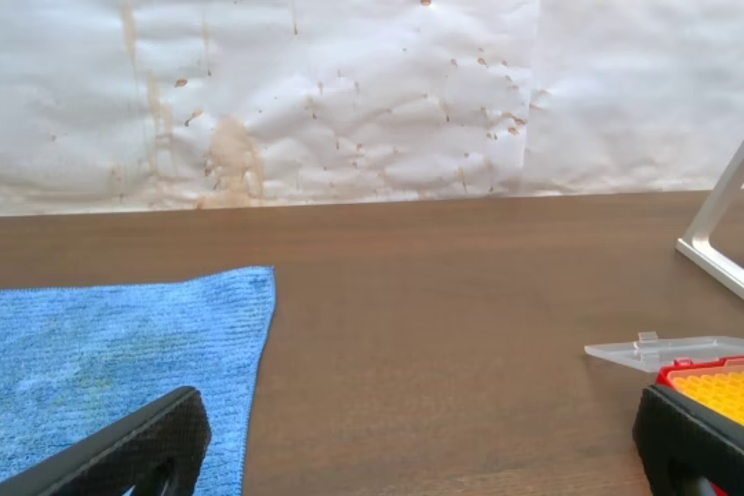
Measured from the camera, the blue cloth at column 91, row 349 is 35.0 cm away.
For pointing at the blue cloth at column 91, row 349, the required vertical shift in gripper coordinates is down.
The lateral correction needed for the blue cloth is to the left.
